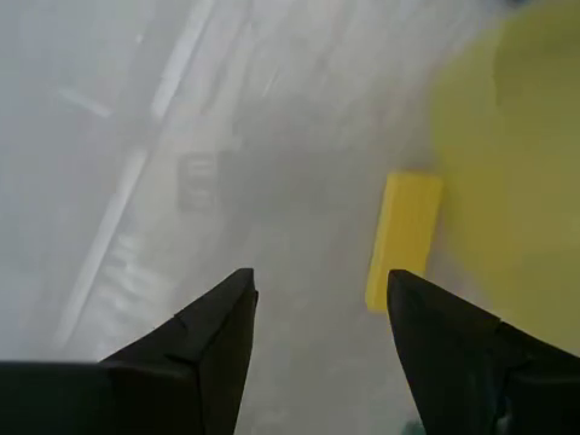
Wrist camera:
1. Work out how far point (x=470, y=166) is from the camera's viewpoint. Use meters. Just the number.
0.204
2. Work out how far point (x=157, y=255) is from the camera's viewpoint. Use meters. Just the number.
0.204
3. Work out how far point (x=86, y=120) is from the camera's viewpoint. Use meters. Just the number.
0.187
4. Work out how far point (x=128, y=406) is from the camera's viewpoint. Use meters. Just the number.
0.039
